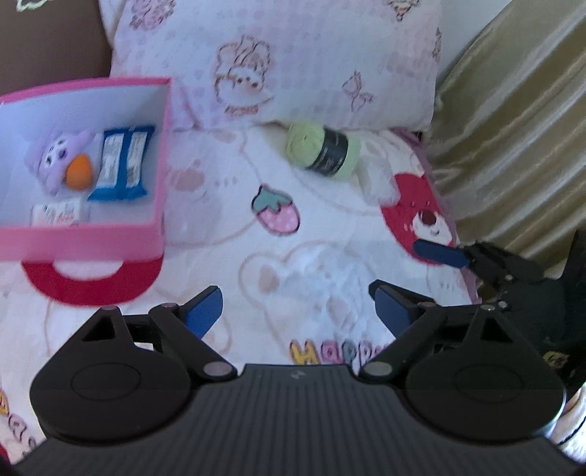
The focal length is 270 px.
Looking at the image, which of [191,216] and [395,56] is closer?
[191,216]

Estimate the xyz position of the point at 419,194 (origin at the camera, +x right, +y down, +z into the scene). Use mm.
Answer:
(251, -61, 510)

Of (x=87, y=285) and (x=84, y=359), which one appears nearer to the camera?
(x=84, y=359)

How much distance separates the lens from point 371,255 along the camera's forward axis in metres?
0.412

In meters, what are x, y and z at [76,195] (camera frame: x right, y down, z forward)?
(-0.288, -0.039, 0.273)

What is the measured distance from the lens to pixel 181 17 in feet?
0.890

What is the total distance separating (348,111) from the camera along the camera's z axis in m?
0.465

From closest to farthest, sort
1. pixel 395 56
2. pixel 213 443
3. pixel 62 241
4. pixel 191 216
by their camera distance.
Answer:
pixel 213 443 → pixel 62 241 → pixel 191 216 → pixel 395 56

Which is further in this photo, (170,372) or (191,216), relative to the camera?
(191,216)

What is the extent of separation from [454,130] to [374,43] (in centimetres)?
54.9

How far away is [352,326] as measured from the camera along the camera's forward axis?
34.9cm

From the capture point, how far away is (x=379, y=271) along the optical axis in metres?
0.405

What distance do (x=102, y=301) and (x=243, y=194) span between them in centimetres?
23.8

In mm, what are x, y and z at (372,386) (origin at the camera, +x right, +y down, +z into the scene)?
(18, 37, 54)

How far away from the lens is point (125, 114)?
0.308 m

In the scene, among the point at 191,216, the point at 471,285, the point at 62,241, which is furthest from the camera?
the point at 471,285

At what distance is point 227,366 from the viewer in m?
0.062

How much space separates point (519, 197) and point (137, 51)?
90.4 cm

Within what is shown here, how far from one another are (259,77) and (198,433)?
1.397 ft

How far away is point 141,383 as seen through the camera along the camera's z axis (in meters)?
0.050

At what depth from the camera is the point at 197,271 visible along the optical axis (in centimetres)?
31.4

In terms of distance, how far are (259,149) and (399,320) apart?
0.363m

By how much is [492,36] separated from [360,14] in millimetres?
586
